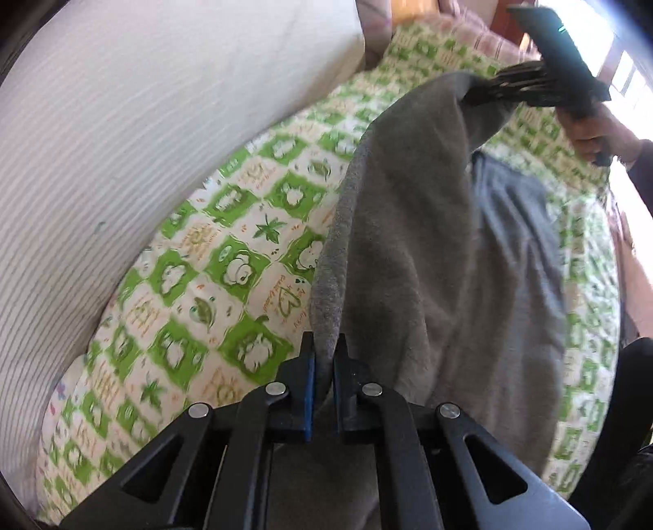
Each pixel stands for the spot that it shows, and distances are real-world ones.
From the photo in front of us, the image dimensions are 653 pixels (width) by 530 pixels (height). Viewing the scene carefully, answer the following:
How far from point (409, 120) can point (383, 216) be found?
0.088 meters

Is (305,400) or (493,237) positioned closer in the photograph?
(305,400)

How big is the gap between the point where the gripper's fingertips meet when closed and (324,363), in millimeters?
31

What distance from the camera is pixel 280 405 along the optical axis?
2.74 inches

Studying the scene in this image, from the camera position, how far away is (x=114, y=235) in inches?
6.48

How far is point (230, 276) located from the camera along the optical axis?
0.502 feet

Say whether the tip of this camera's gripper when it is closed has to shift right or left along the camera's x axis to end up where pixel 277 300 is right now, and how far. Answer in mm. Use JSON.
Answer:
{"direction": "left", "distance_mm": 27}

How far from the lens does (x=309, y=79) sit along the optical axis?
0.314 metres

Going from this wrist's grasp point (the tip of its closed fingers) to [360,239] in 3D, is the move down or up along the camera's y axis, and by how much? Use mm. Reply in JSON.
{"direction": "up", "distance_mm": 56}

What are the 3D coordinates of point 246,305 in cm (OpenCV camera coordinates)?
(-4.6, 1.9, 14.6)

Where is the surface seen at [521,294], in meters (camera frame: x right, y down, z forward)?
(0.155, 0.016, 0.152)

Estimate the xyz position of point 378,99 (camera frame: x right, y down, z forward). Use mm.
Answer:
(77, -245, 285)

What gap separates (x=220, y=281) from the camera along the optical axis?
0.496ft

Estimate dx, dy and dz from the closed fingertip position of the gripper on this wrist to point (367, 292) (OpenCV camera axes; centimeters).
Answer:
(2.5, -2.5, 0.7)

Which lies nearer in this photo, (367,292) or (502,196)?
(367,292)

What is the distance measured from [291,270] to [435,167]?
12.9 cm

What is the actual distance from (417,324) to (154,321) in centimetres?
16.8

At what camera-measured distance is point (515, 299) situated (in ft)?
0.491

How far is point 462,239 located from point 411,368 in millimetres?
96

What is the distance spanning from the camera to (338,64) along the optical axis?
1.105 ft

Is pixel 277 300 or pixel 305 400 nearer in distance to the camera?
pixel 305 400

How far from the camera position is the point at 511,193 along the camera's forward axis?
7.56 inches

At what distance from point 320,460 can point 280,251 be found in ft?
0.427

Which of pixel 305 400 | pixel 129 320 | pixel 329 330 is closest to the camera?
pixel 305 400

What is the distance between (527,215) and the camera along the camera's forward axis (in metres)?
0.178

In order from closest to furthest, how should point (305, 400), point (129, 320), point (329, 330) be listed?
point (305, 400) → point (329, 330) → point (129, 320)

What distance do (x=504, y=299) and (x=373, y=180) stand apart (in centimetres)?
13.0
